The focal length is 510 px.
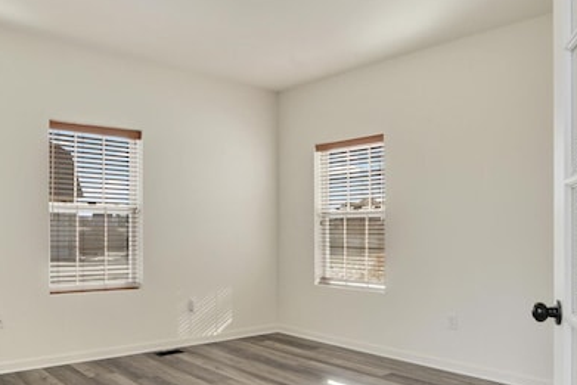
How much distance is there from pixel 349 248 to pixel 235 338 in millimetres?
1465

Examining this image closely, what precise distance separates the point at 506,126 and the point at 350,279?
1904 millimetres

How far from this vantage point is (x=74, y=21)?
3725 millimetres

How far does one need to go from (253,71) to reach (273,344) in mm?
2647

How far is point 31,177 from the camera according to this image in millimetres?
3902

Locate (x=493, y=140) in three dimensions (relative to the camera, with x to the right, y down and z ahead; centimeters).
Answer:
(151, -37, 408)

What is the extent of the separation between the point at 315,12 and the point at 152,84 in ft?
5.67

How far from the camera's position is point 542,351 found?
3.71 m

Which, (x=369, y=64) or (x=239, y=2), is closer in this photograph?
(x=239, y=2)

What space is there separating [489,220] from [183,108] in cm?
285

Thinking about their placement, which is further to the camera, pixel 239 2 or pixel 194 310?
pixel 194 310

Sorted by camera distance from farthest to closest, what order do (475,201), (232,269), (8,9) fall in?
(232,269)
(475,201)
(8,9)

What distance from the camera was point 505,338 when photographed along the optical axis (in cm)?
390

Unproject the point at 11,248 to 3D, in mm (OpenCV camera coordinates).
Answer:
(-2149, 431, 3738)

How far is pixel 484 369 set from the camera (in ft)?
13.0

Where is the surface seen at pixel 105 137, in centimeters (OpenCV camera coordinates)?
(-161, -48, 440)

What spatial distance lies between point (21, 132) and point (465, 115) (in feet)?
11.4

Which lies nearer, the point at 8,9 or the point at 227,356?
the point at 8,9

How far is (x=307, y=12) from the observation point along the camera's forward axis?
12.4 ft

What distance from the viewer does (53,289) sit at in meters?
3.97

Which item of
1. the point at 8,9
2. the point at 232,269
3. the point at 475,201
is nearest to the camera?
the point at 8,9

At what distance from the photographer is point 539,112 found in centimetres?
385

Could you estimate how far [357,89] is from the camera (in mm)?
4974
